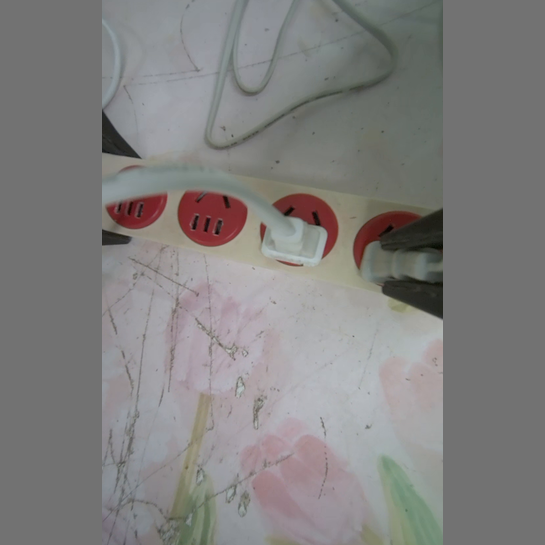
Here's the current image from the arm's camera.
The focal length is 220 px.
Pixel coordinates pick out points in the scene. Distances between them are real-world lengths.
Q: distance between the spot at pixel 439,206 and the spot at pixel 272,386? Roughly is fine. Roughly 6 inches.
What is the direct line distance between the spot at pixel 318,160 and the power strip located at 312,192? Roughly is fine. roughly 2 inches
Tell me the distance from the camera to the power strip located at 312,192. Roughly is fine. The power strip located at 312,192 sits about 4 inches away.
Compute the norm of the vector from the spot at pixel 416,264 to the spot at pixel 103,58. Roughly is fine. It's about 10 inches.
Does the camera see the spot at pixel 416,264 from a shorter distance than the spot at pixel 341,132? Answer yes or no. Yes
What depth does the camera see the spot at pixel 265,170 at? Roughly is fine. Estimated at 6 inches.
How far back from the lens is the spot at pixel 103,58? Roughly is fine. Close to 7 inches.
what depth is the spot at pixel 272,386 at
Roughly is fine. 6 inches from the camera.
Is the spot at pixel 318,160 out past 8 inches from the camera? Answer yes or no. No
